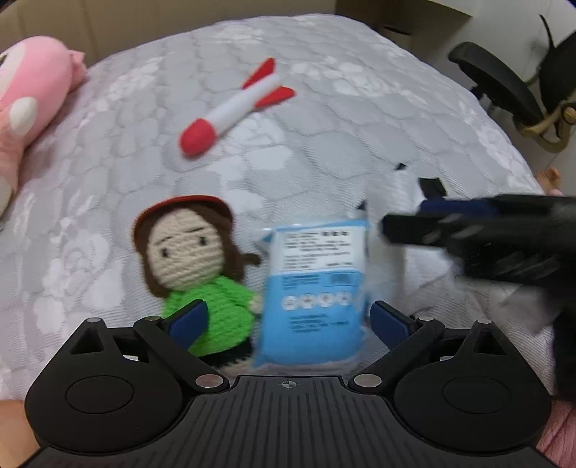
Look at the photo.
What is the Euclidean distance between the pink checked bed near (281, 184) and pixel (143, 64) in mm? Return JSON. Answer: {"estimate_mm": null}
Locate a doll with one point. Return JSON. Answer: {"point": [194, 259]}
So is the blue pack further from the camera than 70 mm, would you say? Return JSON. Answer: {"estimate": true}
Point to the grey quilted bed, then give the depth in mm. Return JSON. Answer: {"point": [360, 119], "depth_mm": 312}
